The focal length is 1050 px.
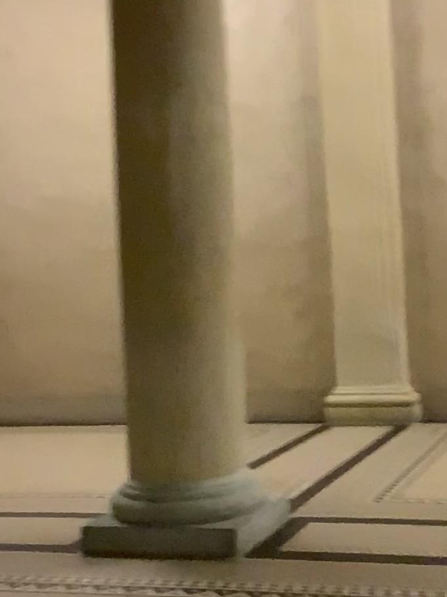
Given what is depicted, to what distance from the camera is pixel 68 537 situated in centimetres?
469

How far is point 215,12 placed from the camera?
4.60 metres

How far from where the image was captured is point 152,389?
4.63m

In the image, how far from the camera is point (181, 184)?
4527 millimetres

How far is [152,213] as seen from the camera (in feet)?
15.1

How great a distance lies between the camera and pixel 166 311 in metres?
4.57

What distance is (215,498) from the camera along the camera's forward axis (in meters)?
4.56

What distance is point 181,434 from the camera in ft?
15.0

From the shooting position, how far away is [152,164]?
15.1 feet
